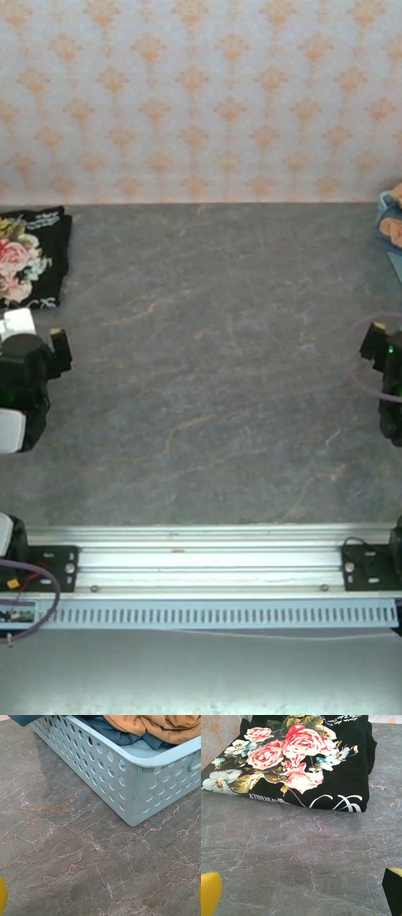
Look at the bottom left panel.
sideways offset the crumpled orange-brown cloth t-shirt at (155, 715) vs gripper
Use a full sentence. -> To line the gripper up with the crumpled orange-brown cloth t-shirt at (155, 715), it needs to move 5.5 centimeters right.
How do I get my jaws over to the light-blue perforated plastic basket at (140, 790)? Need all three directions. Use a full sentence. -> To touch the light-blue perforated plastic basket at (140, 790), the robot must shift its gripper 2.8 centimeters right, 2.4 centimeters up and 7.2 centimeters forward.
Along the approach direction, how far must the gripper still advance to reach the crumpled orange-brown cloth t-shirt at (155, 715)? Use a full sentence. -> Ignoring sideways offset, the crumpled orange-brown cloth t-shirt at (155, 715) is ahead of the fingertips along the gripper's axis by 15.9 centimeters.
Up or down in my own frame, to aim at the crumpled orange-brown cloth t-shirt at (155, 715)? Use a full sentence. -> In the wrist camera image, pointing straight at the crumpled orange-brown cloth t-shirt at (155, 715) requires the gripper to move up.
